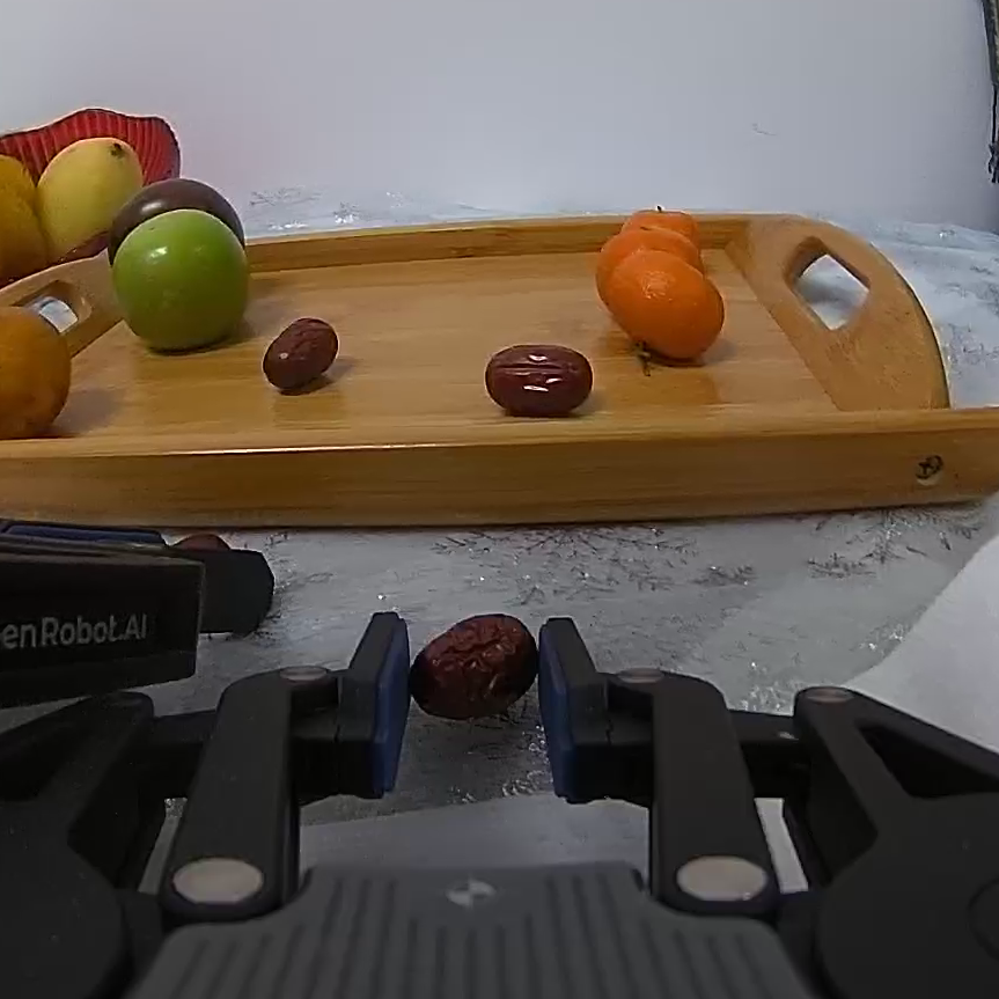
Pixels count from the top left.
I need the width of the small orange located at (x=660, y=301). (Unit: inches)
1.7in
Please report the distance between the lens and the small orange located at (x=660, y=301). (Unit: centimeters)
28.0cm
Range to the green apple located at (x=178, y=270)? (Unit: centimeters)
32.7cm
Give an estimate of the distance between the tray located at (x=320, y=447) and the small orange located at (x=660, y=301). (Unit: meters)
0.127m
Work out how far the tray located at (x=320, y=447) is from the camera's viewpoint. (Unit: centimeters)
21.8cm
